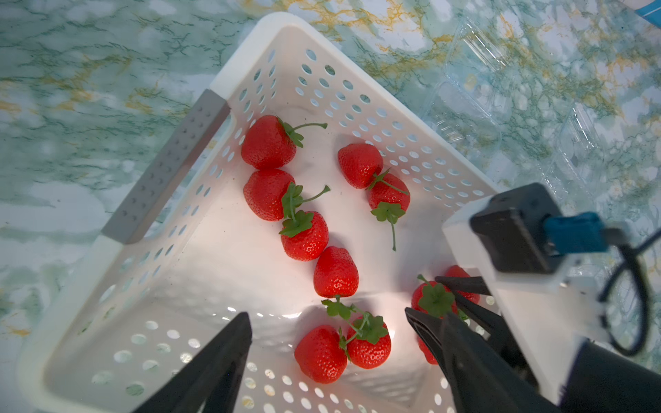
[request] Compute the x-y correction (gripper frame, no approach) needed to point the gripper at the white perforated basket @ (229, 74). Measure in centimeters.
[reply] 6.1 centimeters left and 8.6 centimeters up
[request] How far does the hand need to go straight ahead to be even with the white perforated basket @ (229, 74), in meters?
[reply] around 0.078 meters
